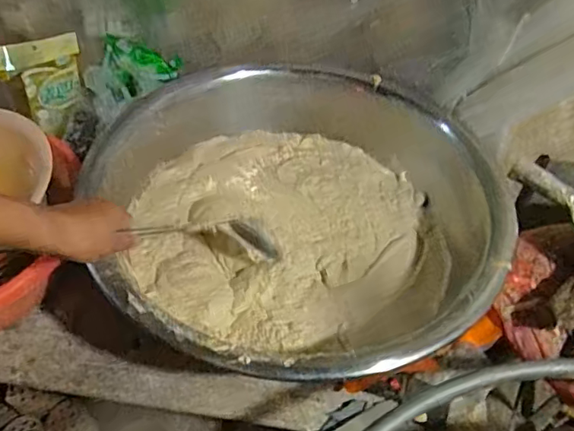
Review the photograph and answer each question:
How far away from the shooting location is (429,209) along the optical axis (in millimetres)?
921

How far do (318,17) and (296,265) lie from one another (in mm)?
429

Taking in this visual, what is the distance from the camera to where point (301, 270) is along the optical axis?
2.671ft

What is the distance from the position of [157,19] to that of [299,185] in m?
0.386

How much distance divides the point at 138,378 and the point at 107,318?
98 millimetres

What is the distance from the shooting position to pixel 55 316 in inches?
30.41

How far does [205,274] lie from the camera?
2.542 ft

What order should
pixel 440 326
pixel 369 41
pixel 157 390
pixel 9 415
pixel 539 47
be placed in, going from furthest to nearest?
pixel 9 415, pixel 369 41, pixel 539 47, pixel 157 390, pixel 440 326

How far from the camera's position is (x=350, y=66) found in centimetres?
95.4

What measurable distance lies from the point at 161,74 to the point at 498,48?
581 mm

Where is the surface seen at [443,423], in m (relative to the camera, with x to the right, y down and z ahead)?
(0.209, 0.277, 0.711)

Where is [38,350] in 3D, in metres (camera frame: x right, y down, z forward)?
(-0.347, 0.189, 0.750)

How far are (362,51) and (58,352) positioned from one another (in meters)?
0.681

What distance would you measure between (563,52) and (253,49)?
505mm

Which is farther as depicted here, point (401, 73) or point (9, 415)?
point (9, 415)

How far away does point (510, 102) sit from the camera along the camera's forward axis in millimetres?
843

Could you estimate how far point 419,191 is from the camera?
0.940 m

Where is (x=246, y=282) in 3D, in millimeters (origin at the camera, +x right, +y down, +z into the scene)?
(-57, 95, 761)

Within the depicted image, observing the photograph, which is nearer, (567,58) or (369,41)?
(567,58)

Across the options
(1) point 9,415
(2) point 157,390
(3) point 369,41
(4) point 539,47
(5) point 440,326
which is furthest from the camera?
(1) point 9,415

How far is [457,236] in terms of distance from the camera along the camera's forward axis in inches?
34.59

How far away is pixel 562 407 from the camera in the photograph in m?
0.805

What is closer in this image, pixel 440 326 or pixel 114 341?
pixel 440 326
